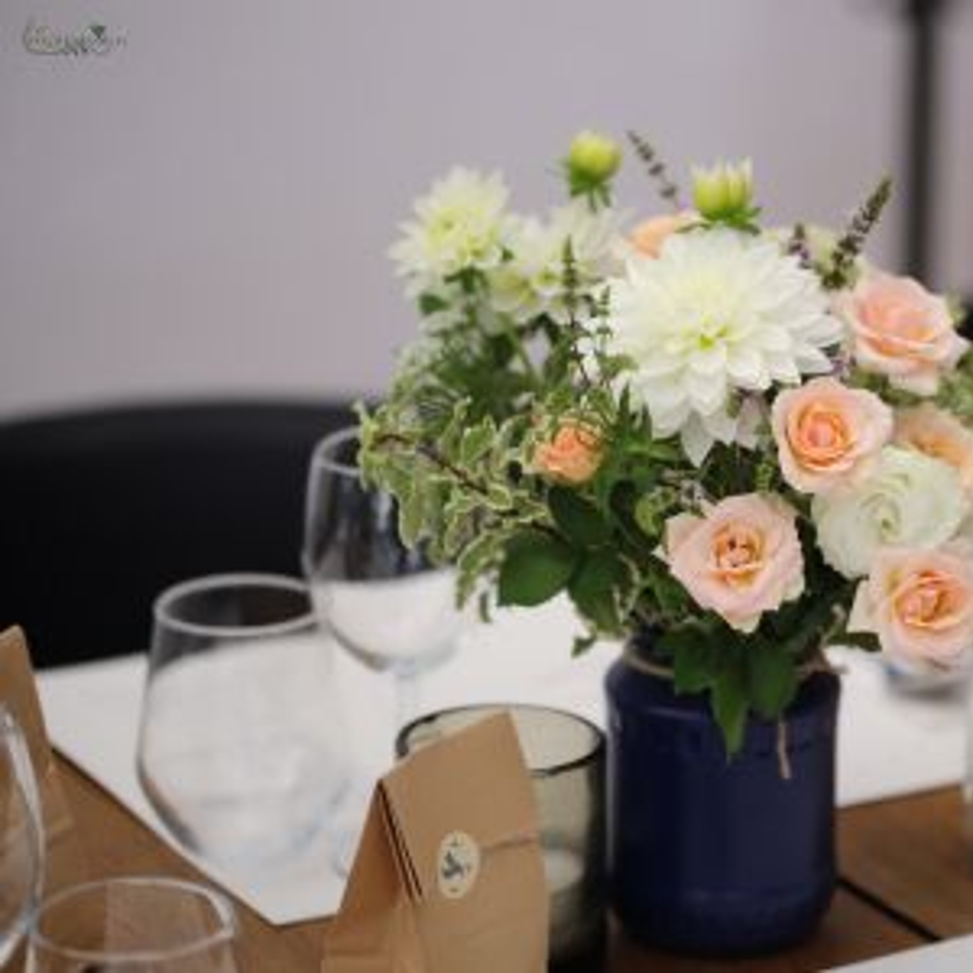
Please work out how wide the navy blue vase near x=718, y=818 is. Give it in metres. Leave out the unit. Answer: 0.09
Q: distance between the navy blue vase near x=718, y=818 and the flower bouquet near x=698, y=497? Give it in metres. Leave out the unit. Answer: 0.15
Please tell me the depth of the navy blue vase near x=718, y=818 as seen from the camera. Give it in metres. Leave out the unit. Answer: 1.58
